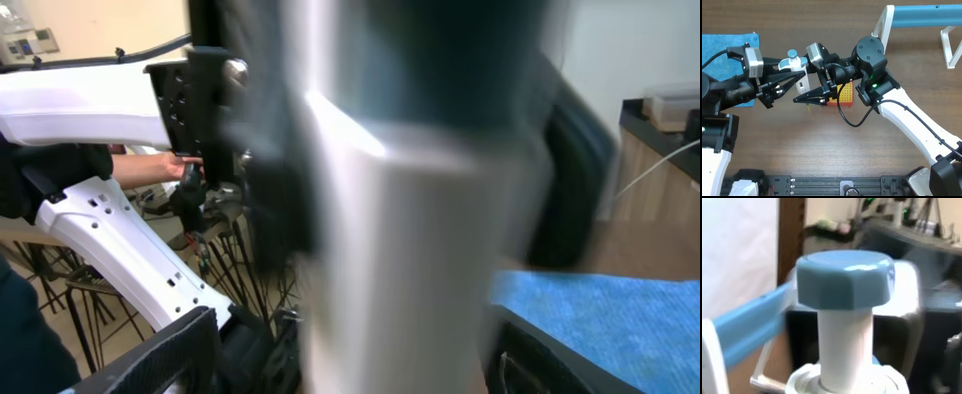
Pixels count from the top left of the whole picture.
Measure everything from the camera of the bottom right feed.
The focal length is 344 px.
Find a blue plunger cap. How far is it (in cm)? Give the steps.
Pixel: (843, 278)
Endpoints: (796, 280), (893, 280)
Size in pixels = 893 - 796 = 97 px
True size ~ 2.0 cm
Distance = focal length * true size / size in pixels = 344 * 2.0 / 97 = 7.1 cm
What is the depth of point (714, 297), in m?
0.88
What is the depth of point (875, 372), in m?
0.09
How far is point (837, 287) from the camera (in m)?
0.07
